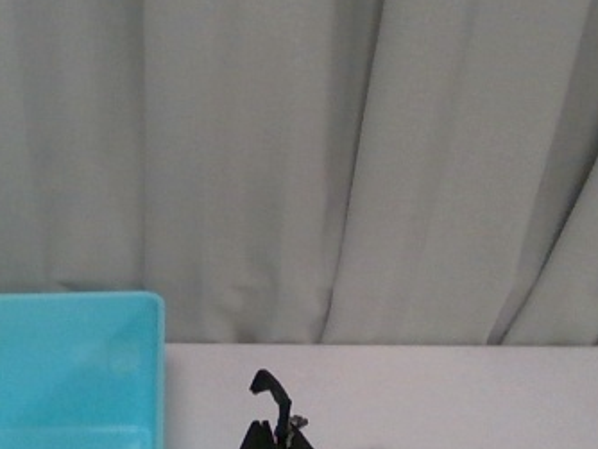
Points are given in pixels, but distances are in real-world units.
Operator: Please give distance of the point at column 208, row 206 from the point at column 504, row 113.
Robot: They're about 192 mm apart.
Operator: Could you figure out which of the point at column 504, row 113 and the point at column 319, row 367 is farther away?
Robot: That would be the point at column 319, row 367.
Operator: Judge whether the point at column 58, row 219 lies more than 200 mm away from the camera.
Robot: Yes.
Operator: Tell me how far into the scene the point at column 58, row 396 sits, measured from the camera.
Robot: About 434 mm from the camera.
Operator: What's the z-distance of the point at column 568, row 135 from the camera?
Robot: It's roughly 496 mm from the lens.
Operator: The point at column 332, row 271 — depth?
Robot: Roughly 524 mm.
